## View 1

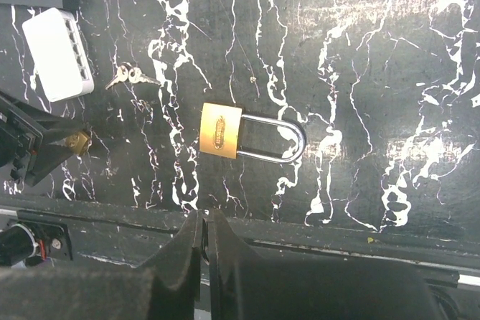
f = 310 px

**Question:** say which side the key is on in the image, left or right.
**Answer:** Left.

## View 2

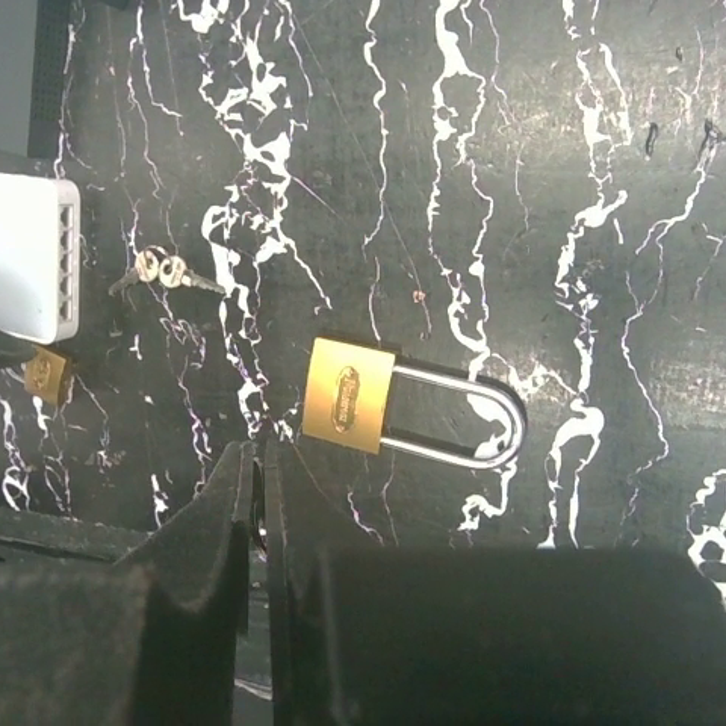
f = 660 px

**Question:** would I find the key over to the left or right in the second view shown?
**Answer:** Left.

